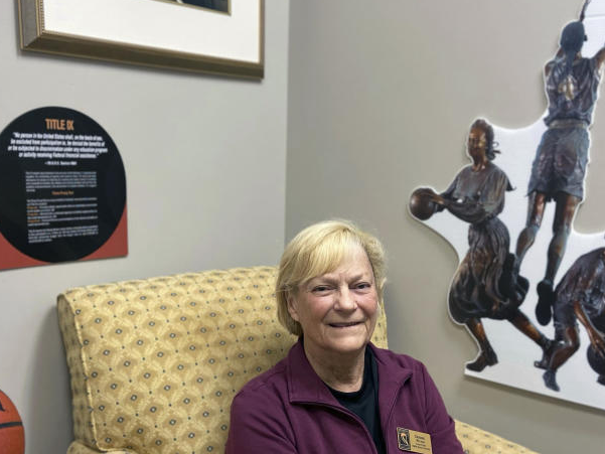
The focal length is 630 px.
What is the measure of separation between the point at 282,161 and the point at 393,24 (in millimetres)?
569

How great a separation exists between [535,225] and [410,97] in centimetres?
53

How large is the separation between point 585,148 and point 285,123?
98cm

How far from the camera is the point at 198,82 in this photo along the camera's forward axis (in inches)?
73.9

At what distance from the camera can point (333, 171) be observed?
81.5 inches

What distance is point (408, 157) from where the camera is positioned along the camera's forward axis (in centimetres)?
189

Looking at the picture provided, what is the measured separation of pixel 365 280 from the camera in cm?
137

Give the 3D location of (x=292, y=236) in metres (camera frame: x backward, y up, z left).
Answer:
(-2.19, -0.03, 0.03)

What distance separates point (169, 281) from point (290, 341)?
1.19ft

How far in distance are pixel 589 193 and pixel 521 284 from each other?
0.29 m

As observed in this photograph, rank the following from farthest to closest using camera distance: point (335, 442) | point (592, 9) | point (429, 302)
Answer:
point (429, 302) > point (592, 9) > point (335, 442)

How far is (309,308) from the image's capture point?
1353 millimetres

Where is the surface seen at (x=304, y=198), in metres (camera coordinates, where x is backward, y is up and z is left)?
(-2.15, 0.09, -0.01)

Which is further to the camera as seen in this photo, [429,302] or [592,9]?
[429,302]

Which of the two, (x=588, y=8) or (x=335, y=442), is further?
(x=588, y=8)

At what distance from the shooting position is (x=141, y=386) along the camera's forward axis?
4.78 ft

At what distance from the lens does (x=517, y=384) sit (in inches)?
66.7

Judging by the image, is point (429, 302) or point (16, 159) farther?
point (429, 302)

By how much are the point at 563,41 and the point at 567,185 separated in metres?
0.35

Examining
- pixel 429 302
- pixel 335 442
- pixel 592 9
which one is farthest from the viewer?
pixel 429 302

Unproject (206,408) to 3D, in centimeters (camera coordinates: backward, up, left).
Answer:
(-151, -44, 23)

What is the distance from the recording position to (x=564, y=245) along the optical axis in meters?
1.60

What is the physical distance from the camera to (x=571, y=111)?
5.19 feet
